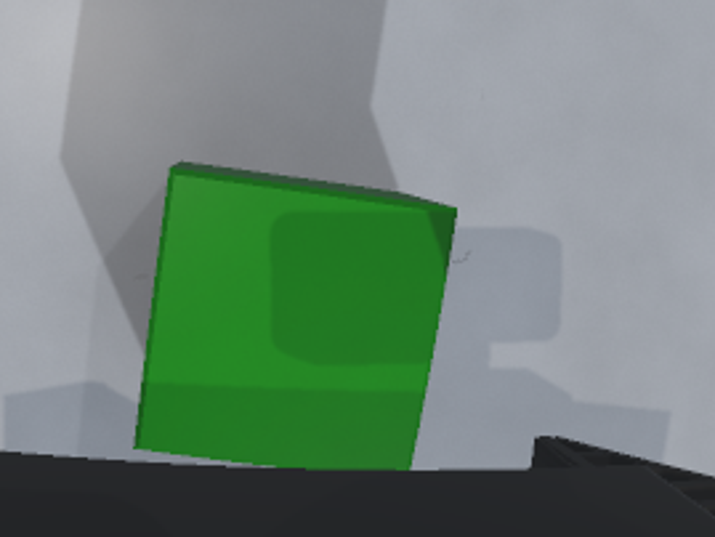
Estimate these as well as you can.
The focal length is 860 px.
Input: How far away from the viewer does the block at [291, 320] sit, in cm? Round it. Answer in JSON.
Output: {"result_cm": 17}
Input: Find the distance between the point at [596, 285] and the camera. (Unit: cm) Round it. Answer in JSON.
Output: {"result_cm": 24}
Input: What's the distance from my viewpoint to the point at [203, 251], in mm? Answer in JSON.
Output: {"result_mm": 161}
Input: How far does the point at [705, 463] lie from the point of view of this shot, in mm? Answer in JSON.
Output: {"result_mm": 251}
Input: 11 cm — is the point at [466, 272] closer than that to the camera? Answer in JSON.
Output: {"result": false}
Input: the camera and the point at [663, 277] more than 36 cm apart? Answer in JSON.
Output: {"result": false}
